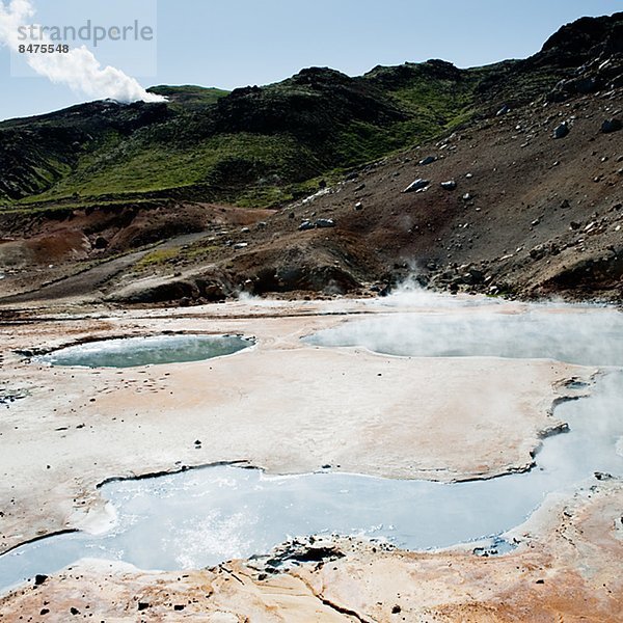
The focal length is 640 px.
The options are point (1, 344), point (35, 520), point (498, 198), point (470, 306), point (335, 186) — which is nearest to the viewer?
point (35, 520)

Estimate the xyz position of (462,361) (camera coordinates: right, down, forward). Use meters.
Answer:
(5.46, 1.82, 23.00)

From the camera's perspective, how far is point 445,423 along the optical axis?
16484 millimetres

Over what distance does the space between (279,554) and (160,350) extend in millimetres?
19271

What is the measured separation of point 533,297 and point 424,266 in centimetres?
1059

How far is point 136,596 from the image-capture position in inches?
374

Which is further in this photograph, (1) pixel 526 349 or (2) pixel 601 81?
(2) pixel 601 81

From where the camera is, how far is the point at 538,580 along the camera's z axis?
9562 millimetres

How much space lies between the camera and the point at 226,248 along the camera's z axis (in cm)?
5050

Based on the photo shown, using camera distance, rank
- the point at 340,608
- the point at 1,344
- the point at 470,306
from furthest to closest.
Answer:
1. the point at 470,306
2. the point at 1,344
3. the point at 340,608

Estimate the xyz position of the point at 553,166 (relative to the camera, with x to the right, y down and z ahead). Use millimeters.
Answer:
(17860, -10670, 46875)

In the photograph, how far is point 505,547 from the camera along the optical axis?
34.8 feet

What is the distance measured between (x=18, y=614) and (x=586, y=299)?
32.2 meters

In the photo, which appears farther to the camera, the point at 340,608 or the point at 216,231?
the point at 216,231

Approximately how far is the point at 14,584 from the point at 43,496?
10.0 feet

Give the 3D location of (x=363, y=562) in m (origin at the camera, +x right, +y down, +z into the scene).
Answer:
(0.85, 4.08, 10.34)

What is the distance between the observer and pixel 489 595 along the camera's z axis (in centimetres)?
929

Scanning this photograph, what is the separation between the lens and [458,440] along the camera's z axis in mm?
15273

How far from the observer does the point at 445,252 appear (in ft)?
150

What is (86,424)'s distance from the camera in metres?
17.3

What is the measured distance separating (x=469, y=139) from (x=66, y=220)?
43374 millimetres

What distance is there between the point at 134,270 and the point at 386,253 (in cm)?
1936
